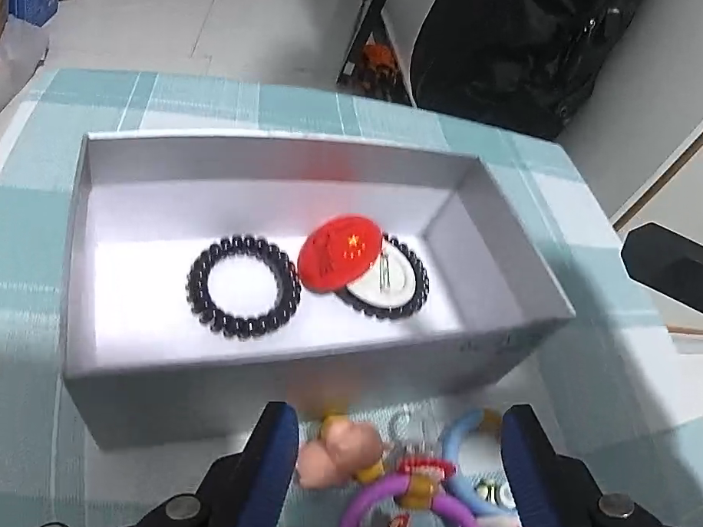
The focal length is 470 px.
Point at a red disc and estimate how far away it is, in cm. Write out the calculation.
Location: (344, 246)
Endpoints: (305, 286), (371, 220)
Apparent size = sqrt((371 - 305)**2 + (286 - 220)**2) = 93 px
Physical size ~ 4.3 cm
Depth = focal length * physical size / apparent size = 470 * 4.3 / 93 = 21.7 cm
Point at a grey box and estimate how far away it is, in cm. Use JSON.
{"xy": [148, 374], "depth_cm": 10.7}
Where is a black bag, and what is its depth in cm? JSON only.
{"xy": [523, 24], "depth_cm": 45.1}
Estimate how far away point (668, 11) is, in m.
0.409
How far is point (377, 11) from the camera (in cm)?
93.4
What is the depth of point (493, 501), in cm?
18.3
